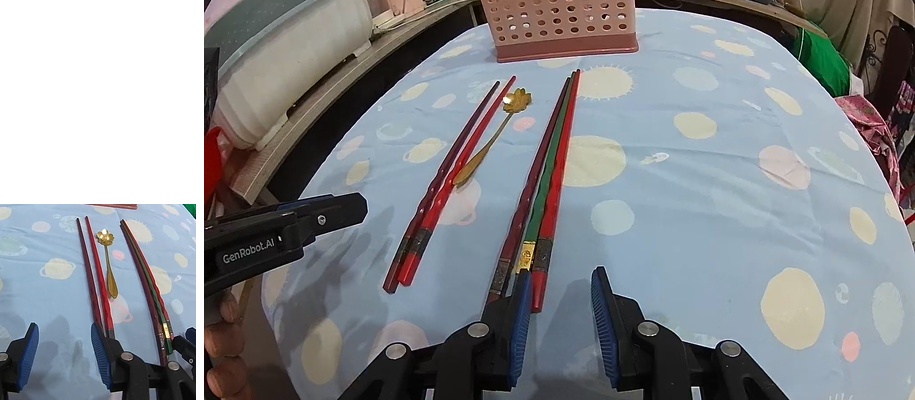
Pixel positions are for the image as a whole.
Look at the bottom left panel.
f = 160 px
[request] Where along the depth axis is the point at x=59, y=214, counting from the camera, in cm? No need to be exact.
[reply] Depth: 24 centimeters.
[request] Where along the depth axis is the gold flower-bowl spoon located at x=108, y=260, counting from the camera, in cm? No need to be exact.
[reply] Depth: 22 centimeters.
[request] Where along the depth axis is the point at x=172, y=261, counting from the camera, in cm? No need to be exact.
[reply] Depth: 26 centimeters.
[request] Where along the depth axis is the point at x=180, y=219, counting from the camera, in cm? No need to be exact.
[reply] Depth: 38 centimeters.
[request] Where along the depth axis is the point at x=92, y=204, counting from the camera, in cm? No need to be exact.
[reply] Depth: 28 centimeters.
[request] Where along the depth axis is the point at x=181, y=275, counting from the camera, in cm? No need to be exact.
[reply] Depth: 25 centimeters.
